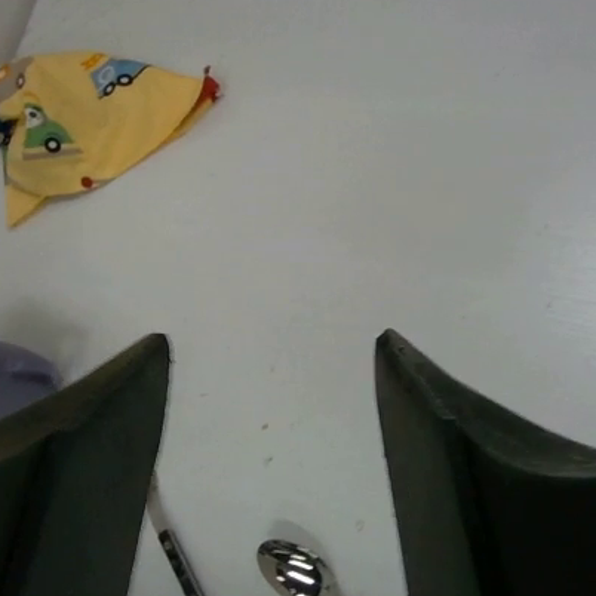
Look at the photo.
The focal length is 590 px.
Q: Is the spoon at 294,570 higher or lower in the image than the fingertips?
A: lower
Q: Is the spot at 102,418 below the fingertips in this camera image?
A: yes
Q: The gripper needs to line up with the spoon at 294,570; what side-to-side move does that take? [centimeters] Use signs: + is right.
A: 0.7
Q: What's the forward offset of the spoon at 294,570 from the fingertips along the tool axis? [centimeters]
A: 2.2
